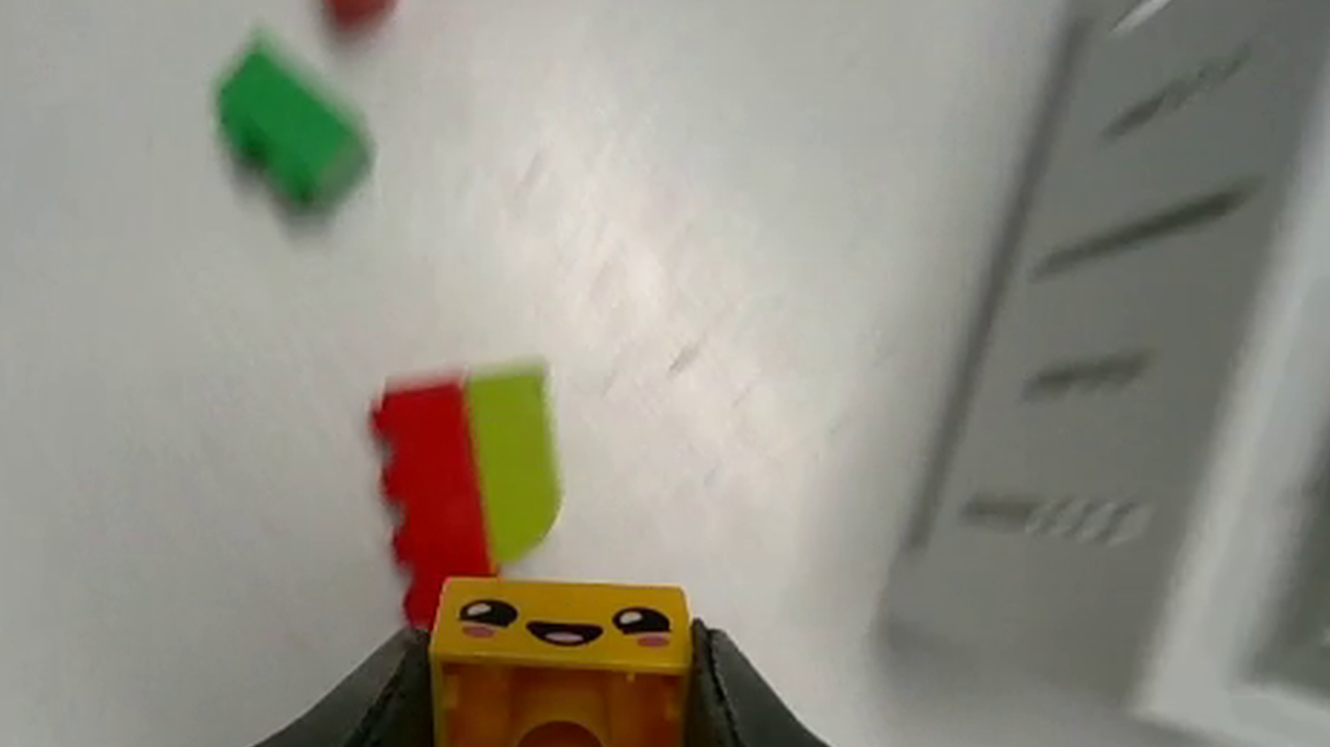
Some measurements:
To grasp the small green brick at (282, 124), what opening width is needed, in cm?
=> 2.1cm
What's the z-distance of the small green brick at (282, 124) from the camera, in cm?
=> 26.4cm
